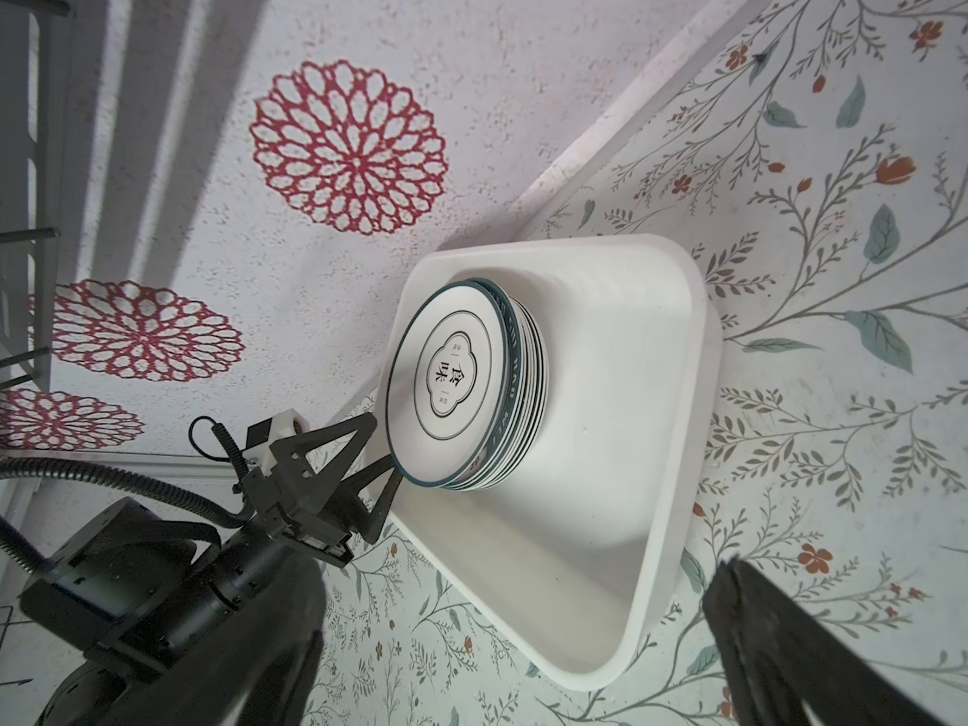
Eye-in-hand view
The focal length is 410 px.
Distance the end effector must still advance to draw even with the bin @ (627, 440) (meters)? 0.185 meters
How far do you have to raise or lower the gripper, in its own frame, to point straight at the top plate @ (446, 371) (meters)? down: 0.109 meters
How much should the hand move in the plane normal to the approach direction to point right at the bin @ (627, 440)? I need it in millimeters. right: 75 millimeters, then down: 101 millimeters
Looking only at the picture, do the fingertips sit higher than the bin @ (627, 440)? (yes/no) no
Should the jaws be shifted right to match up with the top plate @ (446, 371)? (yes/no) no
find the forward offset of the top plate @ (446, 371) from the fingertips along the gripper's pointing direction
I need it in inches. 11.8 inches
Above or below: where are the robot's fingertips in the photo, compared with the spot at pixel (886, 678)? above
